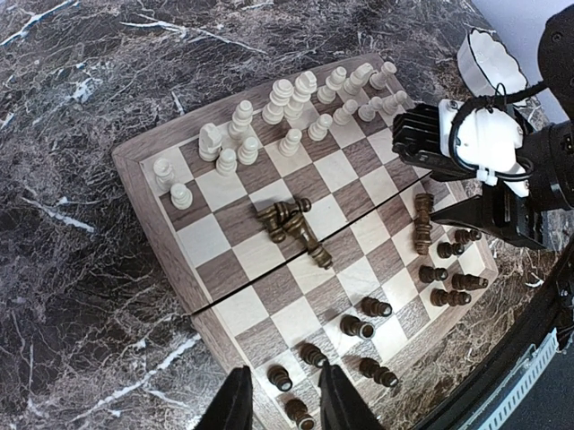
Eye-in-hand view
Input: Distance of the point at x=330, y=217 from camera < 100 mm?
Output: no
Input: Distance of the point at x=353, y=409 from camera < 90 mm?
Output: yes
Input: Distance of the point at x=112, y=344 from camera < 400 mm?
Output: yes
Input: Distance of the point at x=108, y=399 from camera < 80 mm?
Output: no
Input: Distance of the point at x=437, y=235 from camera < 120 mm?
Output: no
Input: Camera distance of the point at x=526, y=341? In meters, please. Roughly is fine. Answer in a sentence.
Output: Looking through the camera, the point at x=526, y=341 is about 0.31 m away.
